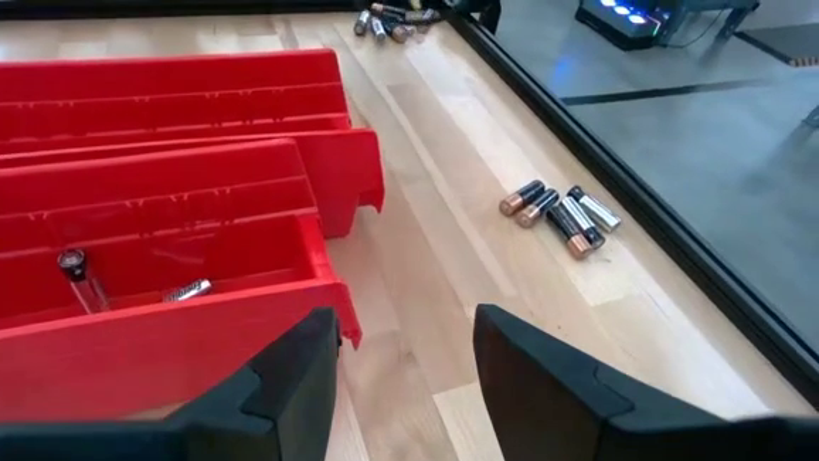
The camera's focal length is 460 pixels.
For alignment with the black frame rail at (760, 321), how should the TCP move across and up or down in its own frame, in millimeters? right by 268mm, down by 102mm
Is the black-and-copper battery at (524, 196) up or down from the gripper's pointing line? down
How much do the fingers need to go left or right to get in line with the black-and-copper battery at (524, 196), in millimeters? right by 124mm
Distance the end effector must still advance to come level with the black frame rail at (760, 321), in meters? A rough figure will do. around 0.19m
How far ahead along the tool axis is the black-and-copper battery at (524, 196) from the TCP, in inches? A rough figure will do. around 11in
